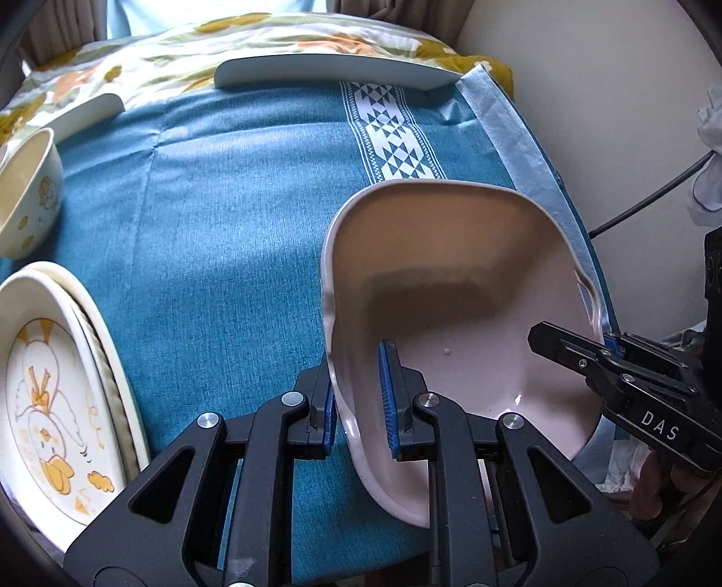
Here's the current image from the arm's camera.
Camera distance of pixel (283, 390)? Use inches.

5.7in

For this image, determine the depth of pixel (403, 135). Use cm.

24.9cm

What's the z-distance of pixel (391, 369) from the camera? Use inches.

3.6in

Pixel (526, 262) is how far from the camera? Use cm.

17.1cm

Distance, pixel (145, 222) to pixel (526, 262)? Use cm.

28.2cm

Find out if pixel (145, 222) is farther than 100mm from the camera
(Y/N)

Y

